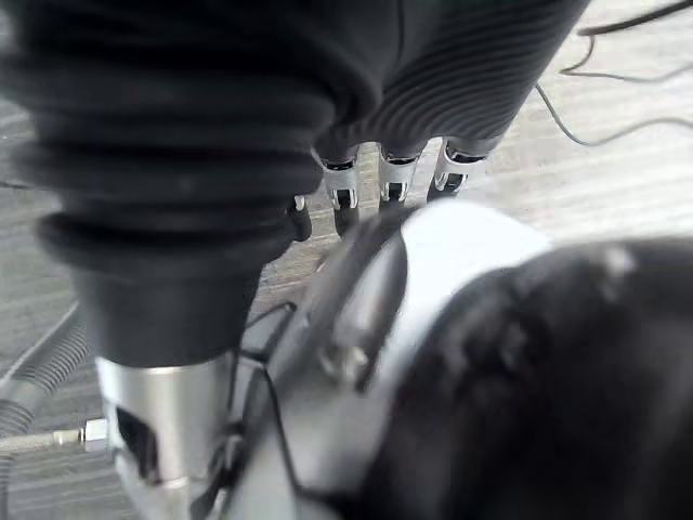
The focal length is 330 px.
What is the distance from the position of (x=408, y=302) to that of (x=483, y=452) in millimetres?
35

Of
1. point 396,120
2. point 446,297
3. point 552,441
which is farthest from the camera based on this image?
point 396,120

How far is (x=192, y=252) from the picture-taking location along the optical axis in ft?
0.16

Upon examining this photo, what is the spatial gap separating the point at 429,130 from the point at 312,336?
0.07 m

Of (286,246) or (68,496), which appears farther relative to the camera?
(68,496)

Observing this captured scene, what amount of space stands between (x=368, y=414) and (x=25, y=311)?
77.1cm

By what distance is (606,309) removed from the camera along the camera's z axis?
0.184 ft

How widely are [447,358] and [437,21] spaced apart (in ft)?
0.21

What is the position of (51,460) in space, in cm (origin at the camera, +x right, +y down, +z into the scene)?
(-54.7, 35.9, 60.6)

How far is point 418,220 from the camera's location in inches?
4.80

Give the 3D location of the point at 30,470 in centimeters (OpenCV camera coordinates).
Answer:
(-59.0, 38.0, 60.5)

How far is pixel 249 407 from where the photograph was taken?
3.14 inches

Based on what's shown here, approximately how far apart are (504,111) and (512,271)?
0.200 ft

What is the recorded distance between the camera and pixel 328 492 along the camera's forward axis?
71mm

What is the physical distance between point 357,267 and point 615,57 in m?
0.82

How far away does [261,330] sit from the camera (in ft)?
0.34

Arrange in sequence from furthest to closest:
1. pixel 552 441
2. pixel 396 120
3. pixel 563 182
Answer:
pixel 563 182 → pixel 396 120 → pixel 552 441

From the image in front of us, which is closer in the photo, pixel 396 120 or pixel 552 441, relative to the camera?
pixel 552 441

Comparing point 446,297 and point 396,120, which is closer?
point 446,297

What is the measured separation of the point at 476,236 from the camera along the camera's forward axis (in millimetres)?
90

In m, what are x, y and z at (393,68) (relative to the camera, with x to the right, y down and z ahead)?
(0.011, -0.042, 0.068)

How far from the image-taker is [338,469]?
73 millimetres

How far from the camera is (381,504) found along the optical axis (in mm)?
68
